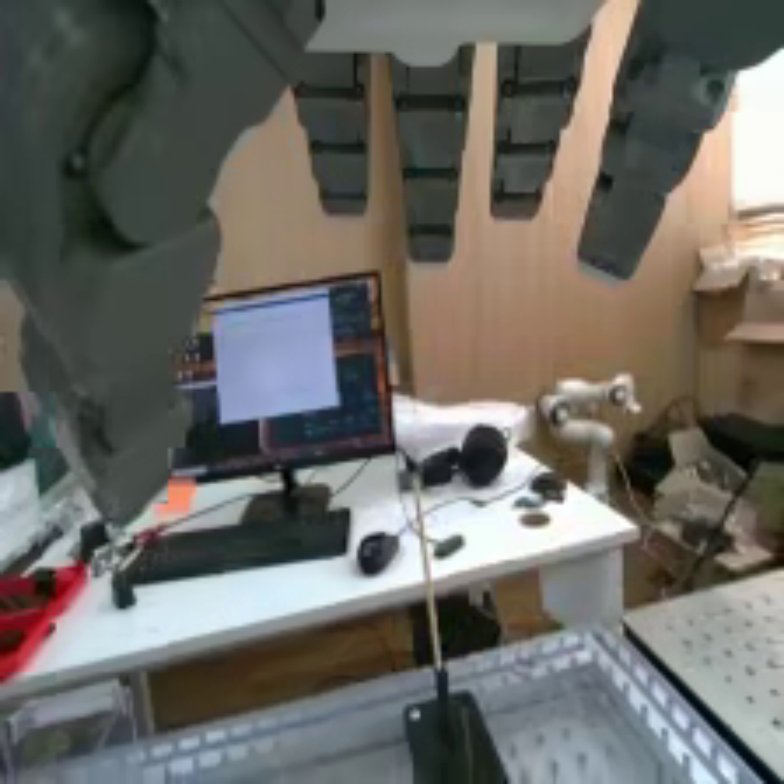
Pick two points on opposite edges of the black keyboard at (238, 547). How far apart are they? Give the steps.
Actual size ≈ 41.9 cm
Edges: (135, 562), (347, 532)
Size in the image = sqrt((347 - 135)^2 + (562 - 532)^2) = 214 px
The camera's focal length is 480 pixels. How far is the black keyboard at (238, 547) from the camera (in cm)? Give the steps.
Depth = focal length * actual size / size in the image = 480 * 41.9 / 214 = 94.0 cm
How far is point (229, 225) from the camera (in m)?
2.587
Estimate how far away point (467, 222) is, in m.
2.647
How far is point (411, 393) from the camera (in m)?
2.683
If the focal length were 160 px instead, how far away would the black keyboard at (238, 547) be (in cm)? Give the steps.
Depth = focal length * actual size / size in the image = 160 * 41.9 / 214 = 31.3 cm
